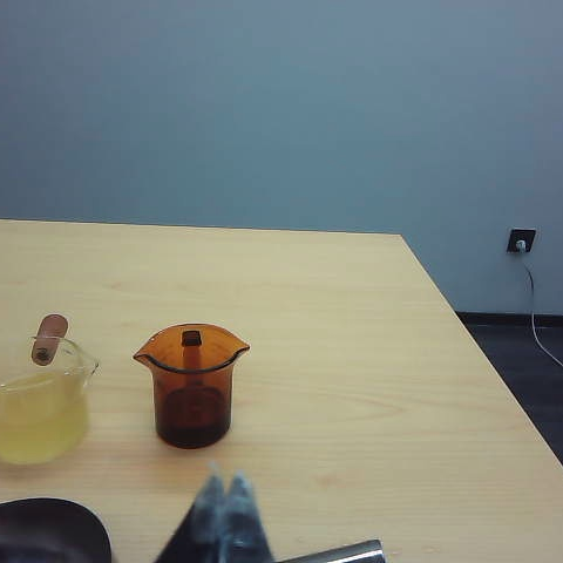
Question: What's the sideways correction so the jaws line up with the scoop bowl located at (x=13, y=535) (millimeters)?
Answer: left 105 millimeters

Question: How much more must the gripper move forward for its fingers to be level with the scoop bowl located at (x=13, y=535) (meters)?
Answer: 0.073 meters

